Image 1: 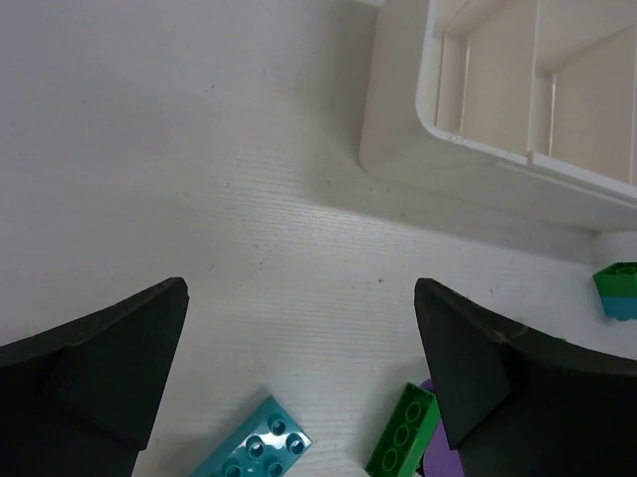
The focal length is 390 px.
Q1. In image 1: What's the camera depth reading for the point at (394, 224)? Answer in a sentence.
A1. The point at (394, 224) sits about 267 mm away.

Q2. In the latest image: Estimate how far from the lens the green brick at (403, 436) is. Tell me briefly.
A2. 240 mm.

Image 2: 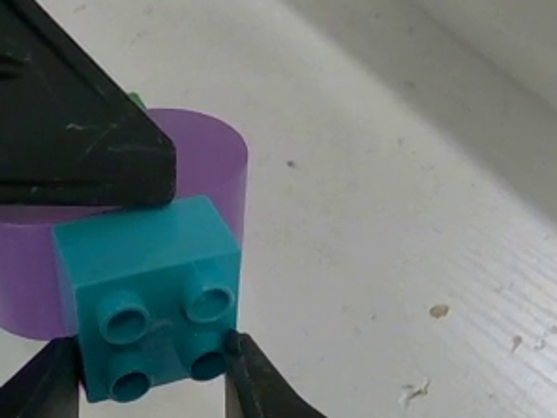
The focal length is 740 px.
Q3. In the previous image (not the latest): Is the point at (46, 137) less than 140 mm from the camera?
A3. No.

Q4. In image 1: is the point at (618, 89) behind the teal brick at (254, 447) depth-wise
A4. Yes.

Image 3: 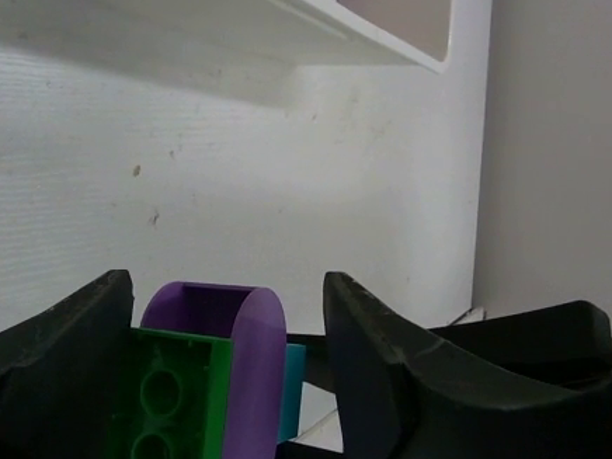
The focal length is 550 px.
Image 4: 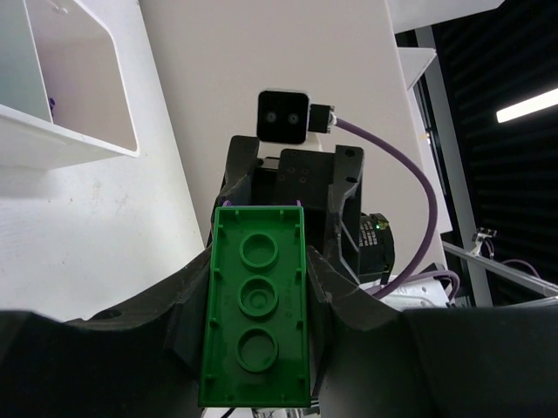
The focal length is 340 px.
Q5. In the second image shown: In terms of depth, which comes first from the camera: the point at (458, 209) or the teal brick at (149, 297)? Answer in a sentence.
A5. It's the teal brick at (149, 297).

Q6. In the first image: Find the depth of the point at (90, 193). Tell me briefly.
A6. Estimated at 209 mm.

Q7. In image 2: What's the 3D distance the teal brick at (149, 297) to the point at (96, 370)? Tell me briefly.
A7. About 18 mm apart.

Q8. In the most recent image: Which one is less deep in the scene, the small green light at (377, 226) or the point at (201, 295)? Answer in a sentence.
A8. The closer one is the point at (201, 295).

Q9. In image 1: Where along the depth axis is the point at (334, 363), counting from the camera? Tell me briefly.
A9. About 246 mm.

